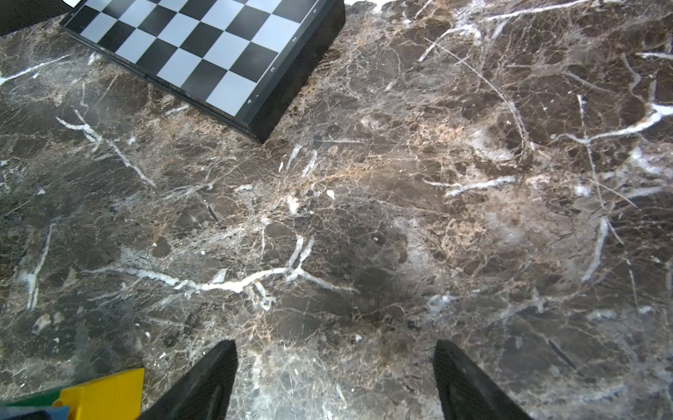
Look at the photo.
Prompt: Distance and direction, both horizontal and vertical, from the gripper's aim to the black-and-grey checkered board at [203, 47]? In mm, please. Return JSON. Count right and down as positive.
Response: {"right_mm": -118, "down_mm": -119}

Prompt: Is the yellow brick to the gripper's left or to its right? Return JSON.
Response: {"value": "left"}

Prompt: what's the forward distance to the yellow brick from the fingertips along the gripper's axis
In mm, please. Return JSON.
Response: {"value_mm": 20}

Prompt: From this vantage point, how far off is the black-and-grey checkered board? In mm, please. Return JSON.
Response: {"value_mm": 211}

